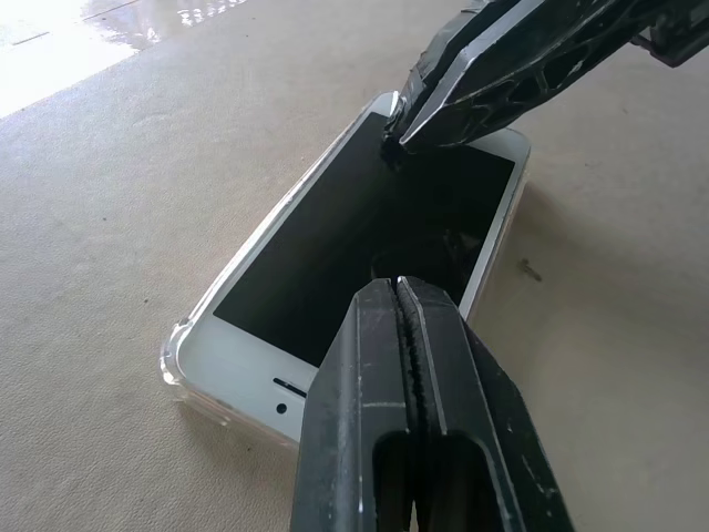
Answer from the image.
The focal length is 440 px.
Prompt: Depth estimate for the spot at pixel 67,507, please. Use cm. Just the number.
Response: 7.9

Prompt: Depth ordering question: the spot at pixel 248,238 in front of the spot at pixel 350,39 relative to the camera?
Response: Yes.

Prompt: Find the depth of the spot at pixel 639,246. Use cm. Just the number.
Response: 13.3

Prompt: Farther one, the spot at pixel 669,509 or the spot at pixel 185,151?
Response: spot at pixel 185,151

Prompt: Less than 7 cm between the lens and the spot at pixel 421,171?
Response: No.

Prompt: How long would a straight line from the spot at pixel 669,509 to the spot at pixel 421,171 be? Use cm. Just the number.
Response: 9.9

